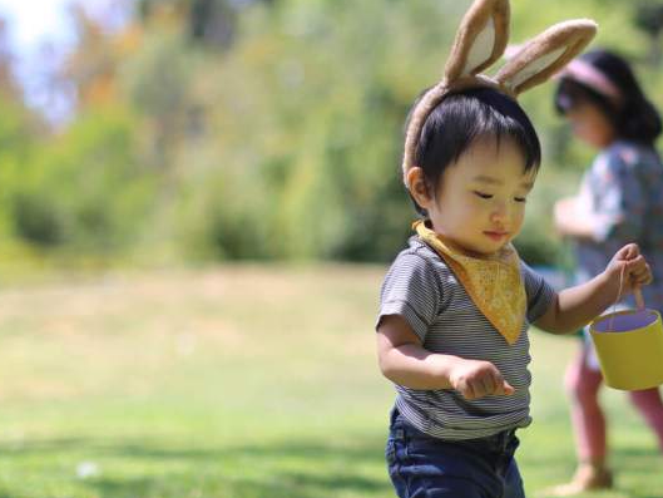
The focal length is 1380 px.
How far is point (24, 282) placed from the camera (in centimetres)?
2277

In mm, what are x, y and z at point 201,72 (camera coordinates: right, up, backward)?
(-4159, 5701, -45189)

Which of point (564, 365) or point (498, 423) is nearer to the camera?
point (498, 423)

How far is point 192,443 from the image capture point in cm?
818

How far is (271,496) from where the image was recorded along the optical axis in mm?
5756

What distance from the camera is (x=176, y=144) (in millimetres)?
45054

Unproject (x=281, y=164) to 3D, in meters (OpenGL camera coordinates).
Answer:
(-0.95, 1.62, -26.86)

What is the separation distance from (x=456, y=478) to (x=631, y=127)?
2.42 meters

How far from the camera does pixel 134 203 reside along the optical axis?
28613mm

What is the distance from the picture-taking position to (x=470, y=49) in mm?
3229

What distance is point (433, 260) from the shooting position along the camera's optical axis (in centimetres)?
320

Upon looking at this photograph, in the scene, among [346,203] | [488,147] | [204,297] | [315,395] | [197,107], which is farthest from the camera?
[197,107]

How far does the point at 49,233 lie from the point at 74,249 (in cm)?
57

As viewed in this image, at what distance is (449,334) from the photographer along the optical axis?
3.19m

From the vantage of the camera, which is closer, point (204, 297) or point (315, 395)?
point (315, 395)

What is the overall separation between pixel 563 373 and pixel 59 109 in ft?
125

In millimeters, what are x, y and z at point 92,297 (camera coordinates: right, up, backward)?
(-3135, -644, -18728)

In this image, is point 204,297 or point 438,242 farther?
point 204,297

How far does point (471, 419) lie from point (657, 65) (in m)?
21.6

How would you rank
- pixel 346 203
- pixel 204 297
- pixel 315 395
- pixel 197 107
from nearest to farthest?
1. pixel 315 395
2. pixel 204 297
3. pixel 346 203
4. pixel 197 107

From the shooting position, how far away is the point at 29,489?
5.83 m

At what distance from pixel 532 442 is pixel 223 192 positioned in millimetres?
18173

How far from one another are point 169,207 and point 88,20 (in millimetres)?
24846
